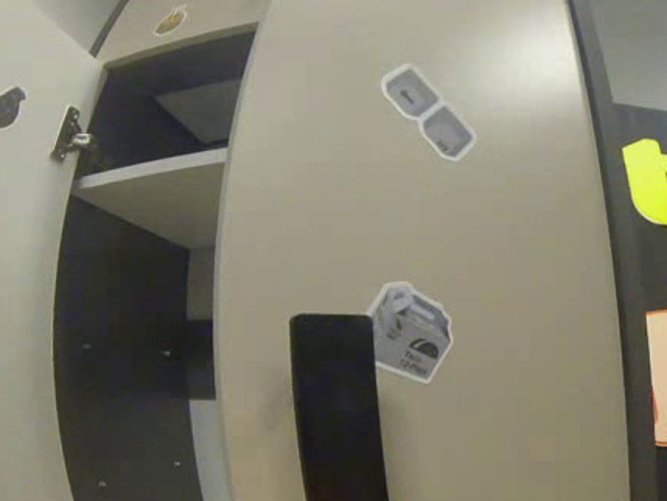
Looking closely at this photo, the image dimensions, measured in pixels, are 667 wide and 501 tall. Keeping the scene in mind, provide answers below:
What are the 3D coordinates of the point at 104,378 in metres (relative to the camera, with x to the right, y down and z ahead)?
(-0.282, 0.152, 0.529)

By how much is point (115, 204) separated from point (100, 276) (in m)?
0.096

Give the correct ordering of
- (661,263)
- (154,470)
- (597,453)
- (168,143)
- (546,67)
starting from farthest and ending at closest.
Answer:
1. (661,263)
2. (168,143)
3. (154,470)
4. (546,67)
5. (597,453)

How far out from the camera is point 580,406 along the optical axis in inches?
10.89

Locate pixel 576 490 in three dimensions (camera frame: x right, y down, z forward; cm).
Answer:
(14.9, 17.9, 26.0)

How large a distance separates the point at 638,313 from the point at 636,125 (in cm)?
96.5

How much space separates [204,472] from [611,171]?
2.275ft

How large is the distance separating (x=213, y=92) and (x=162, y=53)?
112 mm

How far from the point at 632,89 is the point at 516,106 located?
108.0 centimetres

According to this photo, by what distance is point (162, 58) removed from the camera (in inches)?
21.23

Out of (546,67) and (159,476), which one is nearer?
(546,67)

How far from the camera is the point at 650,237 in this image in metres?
0.869

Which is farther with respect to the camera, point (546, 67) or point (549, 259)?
point (546, 67)

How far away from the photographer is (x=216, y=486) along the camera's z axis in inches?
26.02

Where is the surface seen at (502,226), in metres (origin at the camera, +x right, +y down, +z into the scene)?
(0.109, -0.019, 0.308)

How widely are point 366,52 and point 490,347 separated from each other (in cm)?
24.9

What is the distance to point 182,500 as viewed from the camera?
0.613 meters

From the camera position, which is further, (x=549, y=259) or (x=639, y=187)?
(x=639, y=187)

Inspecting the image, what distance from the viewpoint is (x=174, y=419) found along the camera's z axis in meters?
0.661

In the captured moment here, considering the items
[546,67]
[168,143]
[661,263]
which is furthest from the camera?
[661,263]

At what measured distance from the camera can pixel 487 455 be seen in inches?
10.58

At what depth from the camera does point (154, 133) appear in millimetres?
666

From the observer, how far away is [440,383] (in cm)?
28.0
